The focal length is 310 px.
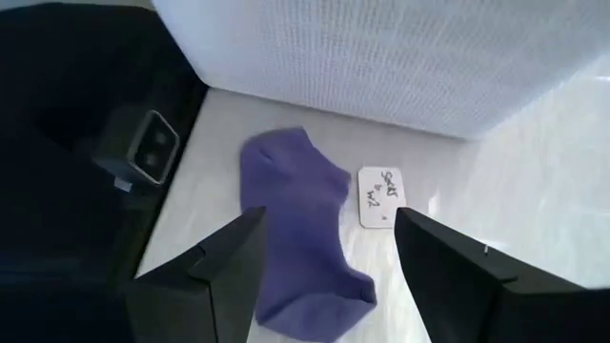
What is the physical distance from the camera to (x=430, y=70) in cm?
19.0

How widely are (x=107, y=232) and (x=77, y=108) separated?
125mm

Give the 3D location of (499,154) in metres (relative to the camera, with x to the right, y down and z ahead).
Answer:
(0.166, -0.013, 0.261)

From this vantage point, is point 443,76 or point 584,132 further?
point 584,132

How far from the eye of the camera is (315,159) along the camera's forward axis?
24.5 cm

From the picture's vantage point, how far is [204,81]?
0.274 meters

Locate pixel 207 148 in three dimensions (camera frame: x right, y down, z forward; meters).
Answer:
(-0.082, -0.019, 0.263)

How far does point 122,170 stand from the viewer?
0.212m

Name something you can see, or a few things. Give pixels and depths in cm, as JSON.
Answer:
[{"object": "small white label card", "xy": [380, 196], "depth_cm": 24.7}, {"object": "sock", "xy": [300, 238], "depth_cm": 21.8}]

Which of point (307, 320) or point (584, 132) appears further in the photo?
point (584, 132)

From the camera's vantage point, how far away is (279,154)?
24.1 cm

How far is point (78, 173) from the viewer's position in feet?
0.823

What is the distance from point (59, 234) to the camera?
0.231 metres

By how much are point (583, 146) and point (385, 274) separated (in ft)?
0.693

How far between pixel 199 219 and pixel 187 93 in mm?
116

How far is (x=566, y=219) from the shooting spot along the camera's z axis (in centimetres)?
24.0

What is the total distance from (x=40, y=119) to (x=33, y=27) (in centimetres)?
12.1

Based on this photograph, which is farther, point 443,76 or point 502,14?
point 443,76
